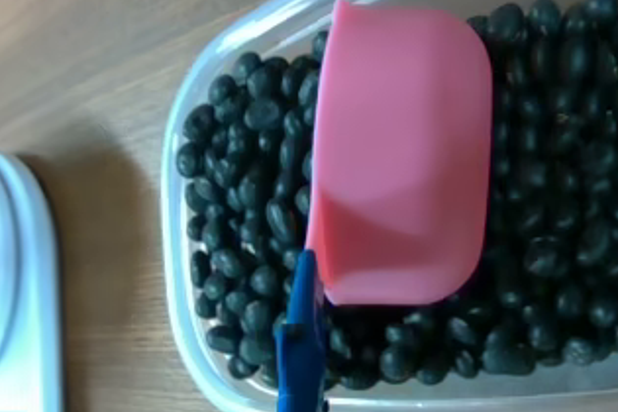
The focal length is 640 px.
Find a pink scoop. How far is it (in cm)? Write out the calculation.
Position in the image: (403, 126)
Edge pixels: (390, 303), (412, 10)
Apparent span = sqrt((412 - 390)^2 + (303 - 10)^2) = 294 px
Actual span ≈ 6.7 cm
Distance = focal length * actual span / apparent span = 640 * 6.7 / 294 = 14.6 cm
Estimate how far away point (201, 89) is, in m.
0.190
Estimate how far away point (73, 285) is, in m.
0.356
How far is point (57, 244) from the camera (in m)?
0.367
